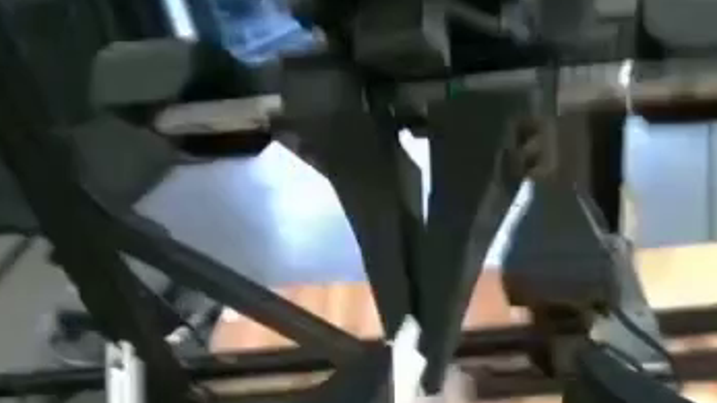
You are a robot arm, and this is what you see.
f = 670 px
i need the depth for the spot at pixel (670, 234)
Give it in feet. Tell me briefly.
The camera is 6.4 ft from the spot at pixel (670, 234).
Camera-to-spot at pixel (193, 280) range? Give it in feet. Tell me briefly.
Roughly 1.7 ft.
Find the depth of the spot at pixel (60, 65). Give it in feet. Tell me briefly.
Somewhere near 8.4 ft.
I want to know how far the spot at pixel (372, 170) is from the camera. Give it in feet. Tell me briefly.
It's about 0.6 ft away.
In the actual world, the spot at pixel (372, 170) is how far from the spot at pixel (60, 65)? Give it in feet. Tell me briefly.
That's roughly 8.7 ft.
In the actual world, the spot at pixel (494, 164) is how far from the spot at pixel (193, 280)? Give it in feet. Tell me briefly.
Just about 1.3 ft.
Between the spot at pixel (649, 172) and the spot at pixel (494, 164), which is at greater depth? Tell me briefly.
Probably the spot at pixel (649, 172).
